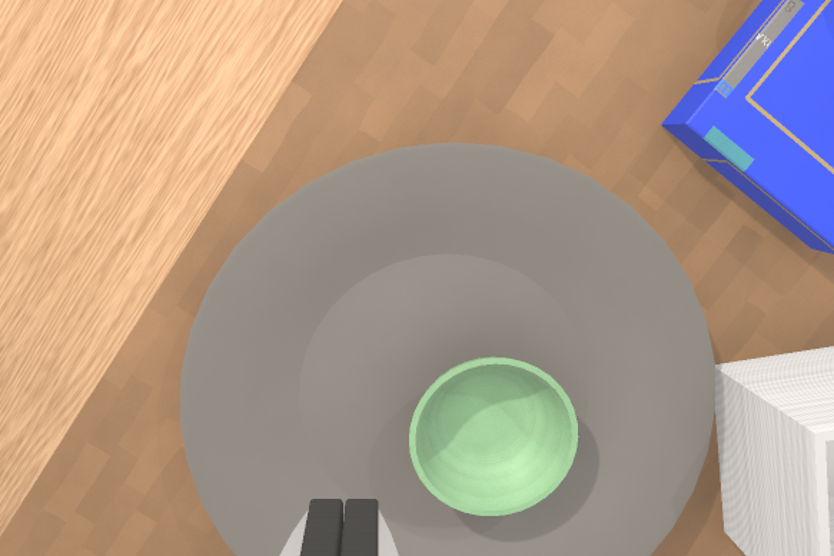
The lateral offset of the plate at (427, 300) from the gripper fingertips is 3.3 centimetres right.
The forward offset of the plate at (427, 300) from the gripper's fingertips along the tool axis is 13.0 centimetres.
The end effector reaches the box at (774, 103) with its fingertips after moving 18.5 centimetres right, 12.2 centimetres up and 11.5 centimetres forward.
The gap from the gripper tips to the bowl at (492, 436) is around 14.9 centimetres.
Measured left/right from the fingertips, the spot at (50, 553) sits 16.5 centimetres left.
